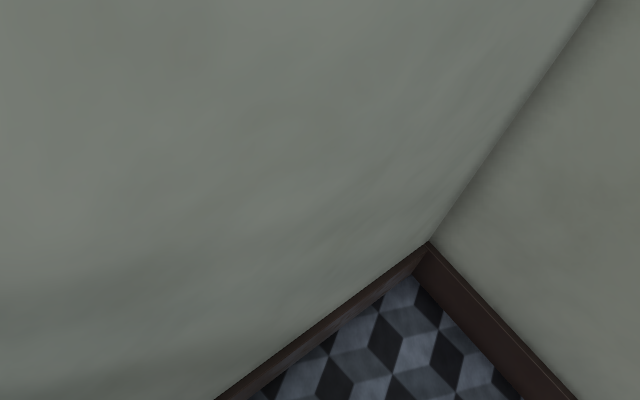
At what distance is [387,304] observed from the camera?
2.866 ft

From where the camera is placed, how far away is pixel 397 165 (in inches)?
17.80

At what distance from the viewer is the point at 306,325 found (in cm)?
71.0

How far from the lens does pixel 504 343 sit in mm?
798

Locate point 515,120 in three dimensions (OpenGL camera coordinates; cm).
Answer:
(21.4, 8.7, -60.5)

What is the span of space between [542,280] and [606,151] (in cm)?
21.4

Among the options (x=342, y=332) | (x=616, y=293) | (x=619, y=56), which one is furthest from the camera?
(x=342, y=332)

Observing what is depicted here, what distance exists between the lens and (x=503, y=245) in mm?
718

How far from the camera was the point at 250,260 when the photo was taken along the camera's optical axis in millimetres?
391

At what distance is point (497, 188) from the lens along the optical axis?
2.220 ft

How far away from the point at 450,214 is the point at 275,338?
30.2 cm

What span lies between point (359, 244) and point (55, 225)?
0.385 m

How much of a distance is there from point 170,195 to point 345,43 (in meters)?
0.107

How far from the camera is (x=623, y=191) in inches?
21.41

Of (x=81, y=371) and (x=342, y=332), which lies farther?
(x=342, y=332)

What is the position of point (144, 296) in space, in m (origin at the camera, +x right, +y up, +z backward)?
(-0.101, -0.056, -0.319)

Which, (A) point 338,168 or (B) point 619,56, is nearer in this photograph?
(A) point 338,168

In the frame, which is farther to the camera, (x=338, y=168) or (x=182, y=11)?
(x=338, y=168)

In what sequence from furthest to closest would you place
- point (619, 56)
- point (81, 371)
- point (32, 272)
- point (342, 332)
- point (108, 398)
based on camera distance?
1. point (342, 332)
2. point (619, 56)
3. point (108, 398)
4. point (81, 371)
5. point (32, 272)

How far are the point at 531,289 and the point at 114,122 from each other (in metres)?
0.642

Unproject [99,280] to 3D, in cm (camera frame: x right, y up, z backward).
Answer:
(-10.8, -3.9, -27.0)

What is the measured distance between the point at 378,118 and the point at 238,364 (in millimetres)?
378

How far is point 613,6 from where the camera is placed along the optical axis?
467 millimetres
